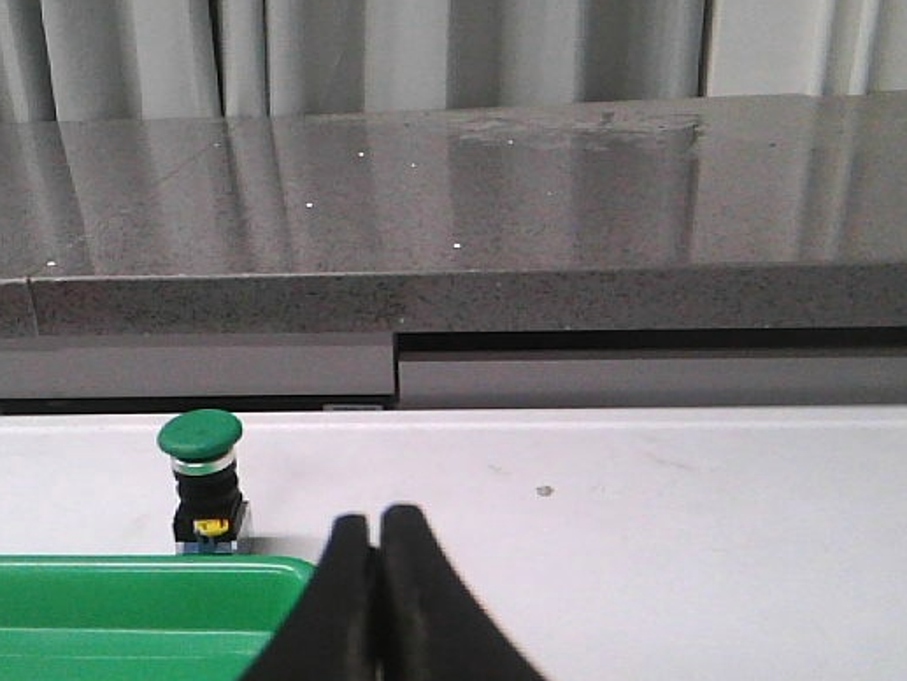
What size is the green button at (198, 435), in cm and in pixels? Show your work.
True size ≈ 3.7 cm
Edge pixels: (158, 435), (241, 435)
Apparent size = 241 - 158 = 83 px
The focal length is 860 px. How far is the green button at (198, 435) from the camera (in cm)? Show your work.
Distance from the camera = focal length · true size / apparent size = 860 · 3.7 / 83 = 38.3 cm
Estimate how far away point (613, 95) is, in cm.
103.2
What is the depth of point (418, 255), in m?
0.545
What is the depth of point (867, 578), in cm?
39.8
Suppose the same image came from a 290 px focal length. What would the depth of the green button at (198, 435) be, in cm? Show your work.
Distance from the camera = focal length · true size / apparent size = 290 · 3.7 / 83 = 12.9 cm
